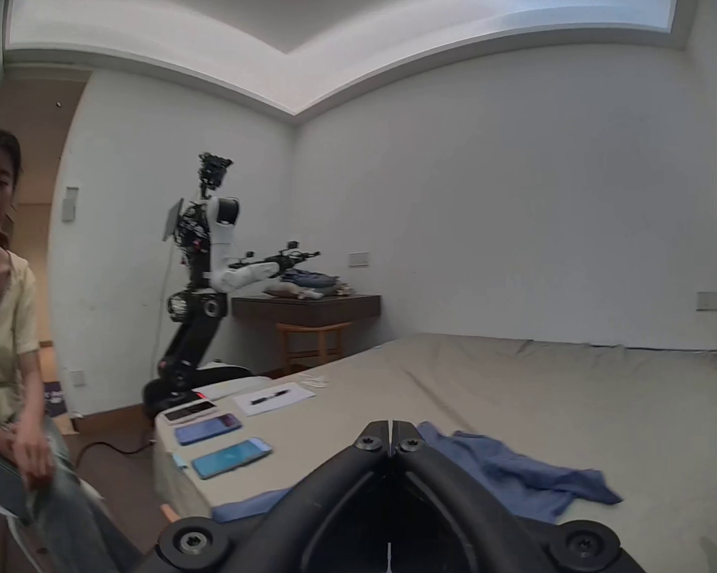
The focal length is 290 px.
Based on this photo, what's the distance between point (138, 287) and point (460, 138)?
(A) 4.61 meters
(B) 2.26 meters
(B) 2.26 meters
What is the true 3D distance from point (285, 295) to point (209, 506)?
(A) 1.48 meters
(B) 2.69 meters
(C) 4.88 meters
(A) 1.48 meters
Compared with point (386, 323), is point (446, 270) farther from the camera?
(A) Yes
(B) No
(B) No
